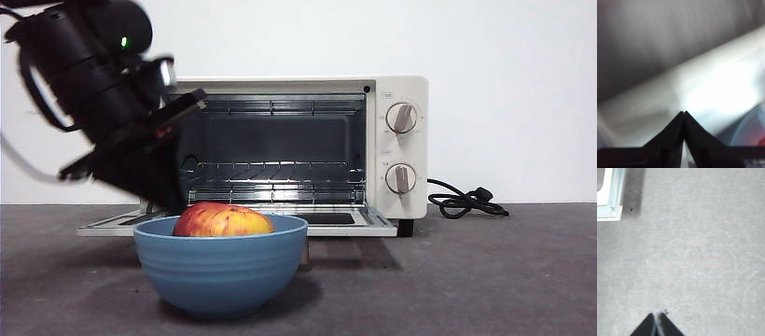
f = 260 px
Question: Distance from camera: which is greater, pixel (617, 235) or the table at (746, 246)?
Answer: The farther one is pixel (617, 235).

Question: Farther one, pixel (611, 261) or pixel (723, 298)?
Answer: It would be pixel (611, 261).

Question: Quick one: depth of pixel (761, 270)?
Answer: About 12.4 inches.

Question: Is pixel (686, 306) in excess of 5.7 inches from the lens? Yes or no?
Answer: Yes

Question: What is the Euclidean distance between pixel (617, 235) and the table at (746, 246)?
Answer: That's roughly 7.2 inches.

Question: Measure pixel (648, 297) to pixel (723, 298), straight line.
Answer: They're about 3.9 inches apart.

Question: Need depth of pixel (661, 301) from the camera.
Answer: That's 13.4 inches.

